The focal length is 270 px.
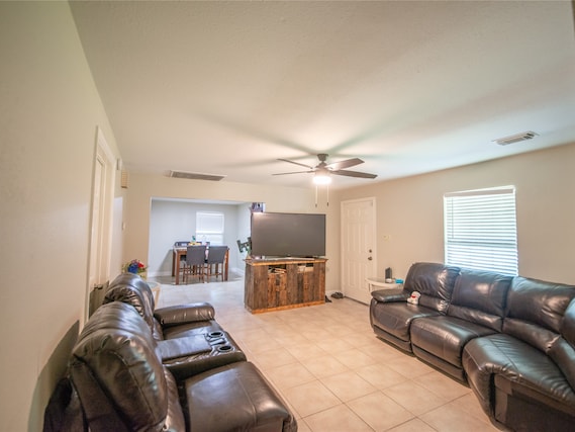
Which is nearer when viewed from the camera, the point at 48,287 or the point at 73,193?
the point at 48,287

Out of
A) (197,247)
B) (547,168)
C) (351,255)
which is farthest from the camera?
(197,247)

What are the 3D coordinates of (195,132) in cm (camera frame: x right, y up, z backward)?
(-86, 79, -261)

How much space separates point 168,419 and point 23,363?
0.59 meters

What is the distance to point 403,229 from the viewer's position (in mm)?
4582

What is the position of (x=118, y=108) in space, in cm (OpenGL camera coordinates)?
(-129, 82, -215)

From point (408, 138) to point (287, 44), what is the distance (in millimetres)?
1731

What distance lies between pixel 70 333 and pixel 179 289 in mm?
5299

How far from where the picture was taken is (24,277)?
2.98ft

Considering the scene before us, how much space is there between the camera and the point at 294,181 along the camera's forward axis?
507 centimetres

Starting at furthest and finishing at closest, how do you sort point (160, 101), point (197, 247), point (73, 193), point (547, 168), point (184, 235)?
point (184, 235) → point (197, 247) → point (547, 168) → point (160, 101) → point (73, 193)

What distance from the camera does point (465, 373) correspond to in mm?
2427

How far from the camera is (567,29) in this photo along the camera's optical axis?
1.17 metres

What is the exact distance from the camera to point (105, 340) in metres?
1.06

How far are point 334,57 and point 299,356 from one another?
296 cm

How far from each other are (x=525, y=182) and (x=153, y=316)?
4282mm

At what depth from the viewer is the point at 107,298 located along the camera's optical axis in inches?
79.8

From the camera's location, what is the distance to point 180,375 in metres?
1.79

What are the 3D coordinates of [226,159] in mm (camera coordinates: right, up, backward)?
(-772, 732, -3540)

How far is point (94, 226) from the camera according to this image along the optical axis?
244 centimetres

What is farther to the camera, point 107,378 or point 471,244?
point 471,244

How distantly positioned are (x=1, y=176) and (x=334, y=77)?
60.5 inches

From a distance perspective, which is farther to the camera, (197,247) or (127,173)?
(197,247)
